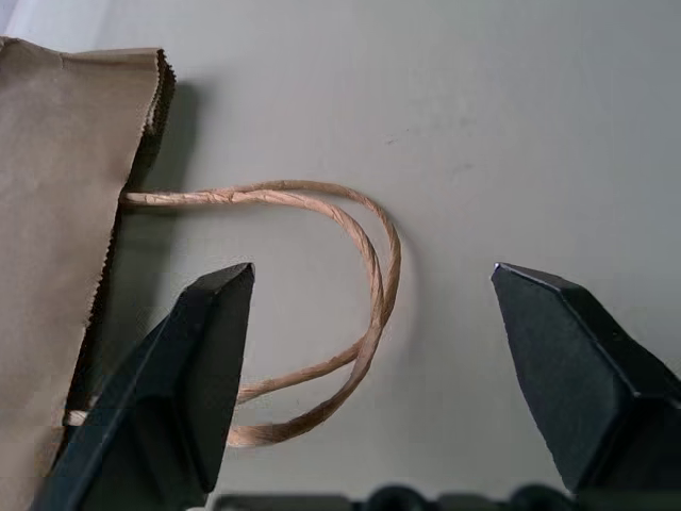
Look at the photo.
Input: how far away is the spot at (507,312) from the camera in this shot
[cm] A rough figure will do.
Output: 10 centimeters.
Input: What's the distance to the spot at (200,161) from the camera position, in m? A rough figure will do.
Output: 0.15 meters.
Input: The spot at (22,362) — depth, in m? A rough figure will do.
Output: 0.12 meters.
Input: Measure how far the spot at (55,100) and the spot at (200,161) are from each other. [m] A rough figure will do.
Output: 0.06 meters.
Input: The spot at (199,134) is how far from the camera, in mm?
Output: 158 millimeters.
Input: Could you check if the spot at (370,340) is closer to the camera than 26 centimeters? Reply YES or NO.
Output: YES.
